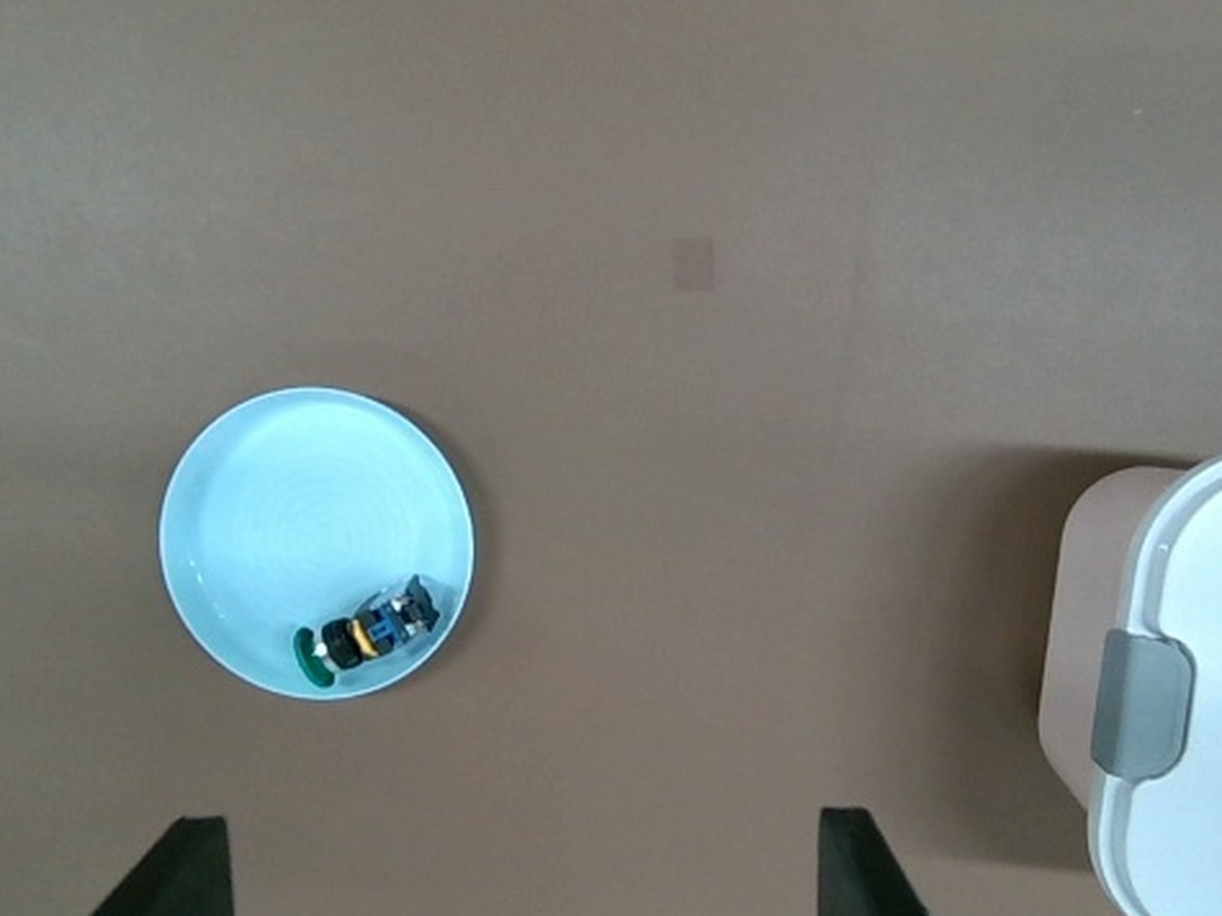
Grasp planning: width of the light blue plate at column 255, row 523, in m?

0.185 m

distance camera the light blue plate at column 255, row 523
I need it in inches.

23.3 in

